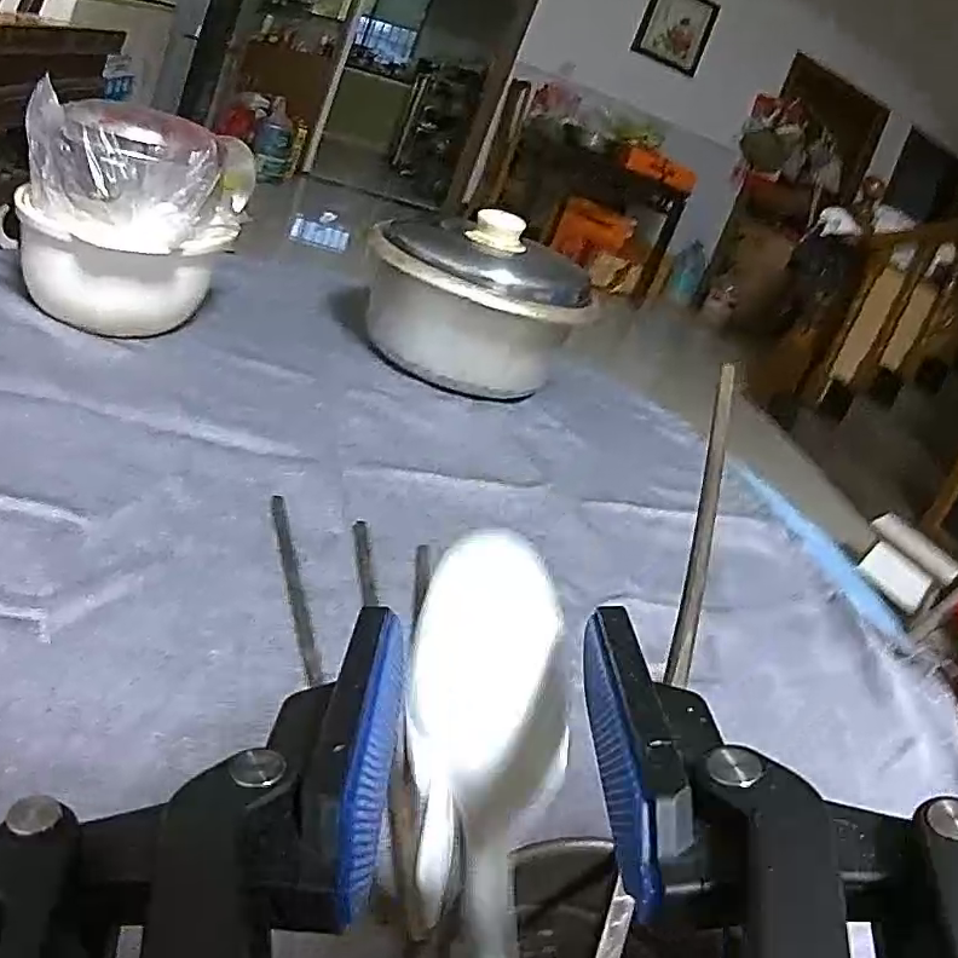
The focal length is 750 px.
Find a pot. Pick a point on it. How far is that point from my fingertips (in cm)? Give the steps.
Where the fingertips would meet: pixel (484, 632), depth ~ 13.1 cm
Pot: pixel (471, 310), depth ~ 57.4 cm
Forward = object depth - fingertip depth = 57.4 - 13.1 = 44.3 cm
Right of the fingertips ~ -1.1 cm
Down from the fingertips ~ -13.5 cm
Straight-line distance = sqrt(forward**2 + right**2 + down**2) = sqrt(44.3**2 + (-1.1)**2 + (-13.5)**2) = 46.3 cm
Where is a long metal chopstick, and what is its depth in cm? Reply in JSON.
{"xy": [611, 942], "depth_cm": 14.2}
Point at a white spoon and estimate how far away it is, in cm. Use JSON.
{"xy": [484, 692], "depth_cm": 11.7}
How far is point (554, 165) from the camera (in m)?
4.186
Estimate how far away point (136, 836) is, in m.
0.069
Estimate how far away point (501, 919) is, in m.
0.106
